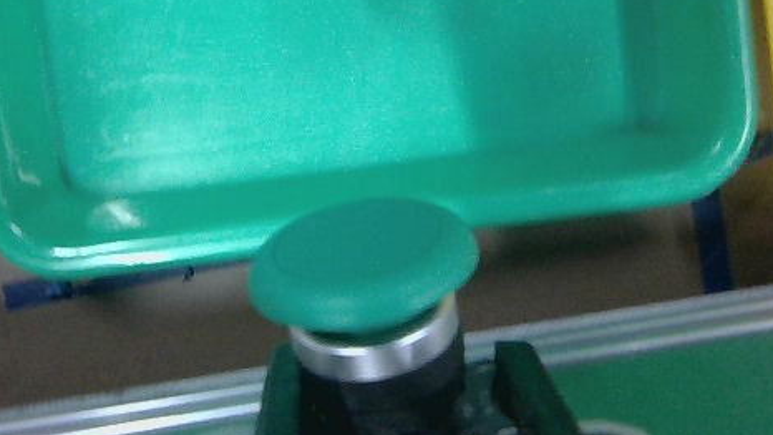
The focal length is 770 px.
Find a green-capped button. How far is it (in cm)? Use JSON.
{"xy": [359, 268], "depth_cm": 13.1}
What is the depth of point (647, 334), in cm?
20.7
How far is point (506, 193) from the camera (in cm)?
24.5
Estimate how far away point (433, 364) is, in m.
0.128
